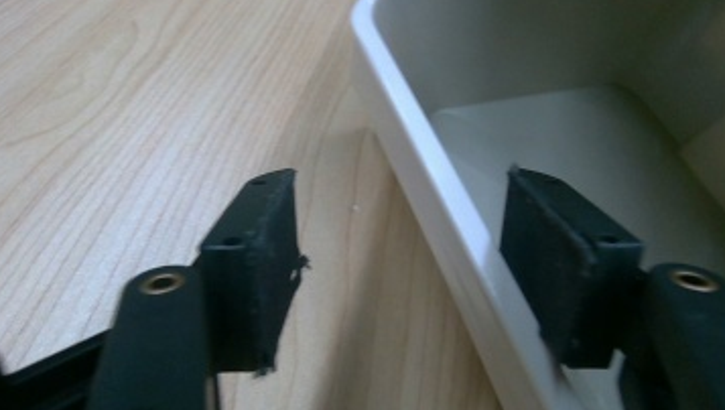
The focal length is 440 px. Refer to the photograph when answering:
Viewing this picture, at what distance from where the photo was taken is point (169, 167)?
0.538 ft

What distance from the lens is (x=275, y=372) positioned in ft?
0.430

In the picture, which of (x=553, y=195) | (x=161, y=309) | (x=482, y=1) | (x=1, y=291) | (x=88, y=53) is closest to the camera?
(x=161, y=309)

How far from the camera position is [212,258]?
2.95 inches

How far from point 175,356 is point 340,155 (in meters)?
0.128

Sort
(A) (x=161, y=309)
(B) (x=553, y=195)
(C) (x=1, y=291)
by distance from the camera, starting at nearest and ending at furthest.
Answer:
1. (A) (x=161, y=309)
2. (B) (x=553, y=195)
3. (C) (x=1, y=291)

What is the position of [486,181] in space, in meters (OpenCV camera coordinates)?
(0.049, -0.009, 0.175)

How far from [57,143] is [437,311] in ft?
0.494

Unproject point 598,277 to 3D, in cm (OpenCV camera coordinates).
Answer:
(3.9, 1.2, 7.1)

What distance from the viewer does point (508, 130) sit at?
19.0 centimetres

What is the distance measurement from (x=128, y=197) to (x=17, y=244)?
35 millimetres

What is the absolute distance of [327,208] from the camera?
0.164 meters

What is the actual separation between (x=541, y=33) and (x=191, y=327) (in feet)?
0.579

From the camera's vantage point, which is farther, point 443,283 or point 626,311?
point 443,283

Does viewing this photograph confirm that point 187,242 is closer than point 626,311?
No

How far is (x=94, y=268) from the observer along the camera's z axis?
0.140 metres

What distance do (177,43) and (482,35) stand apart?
0.133 meters

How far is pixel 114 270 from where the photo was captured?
0.462ft

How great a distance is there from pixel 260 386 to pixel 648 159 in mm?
183

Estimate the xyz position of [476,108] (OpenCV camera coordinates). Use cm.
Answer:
(5.0, -4.3, 19.5)

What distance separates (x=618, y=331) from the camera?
0.075 meters

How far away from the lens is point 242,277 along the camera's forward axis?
0.247ft
